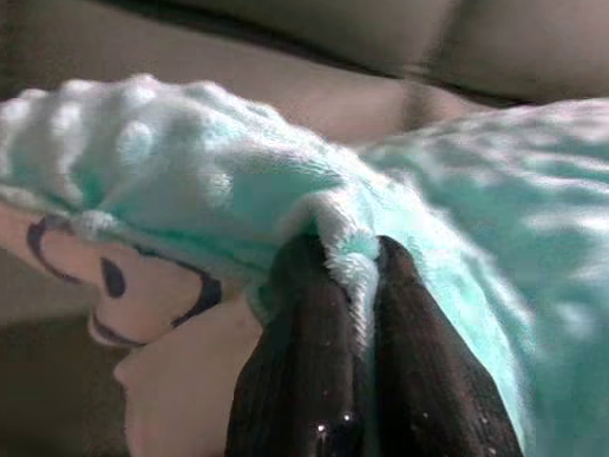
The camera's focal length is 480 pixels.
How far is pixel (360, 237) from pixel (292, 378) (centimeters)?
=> 3.1 centimeters.
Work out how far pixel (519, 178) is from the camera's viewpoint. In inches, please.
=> 7.0 inches.
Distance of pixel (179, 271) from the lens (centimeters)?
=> 13.1 centimeters.
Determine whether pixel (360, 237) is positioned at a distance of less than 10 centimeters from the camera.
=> Yes.
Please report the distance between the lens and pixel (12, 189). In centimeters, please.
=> 14.7 centimeters.
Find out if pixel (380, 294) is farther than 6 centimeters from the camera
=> Yes.
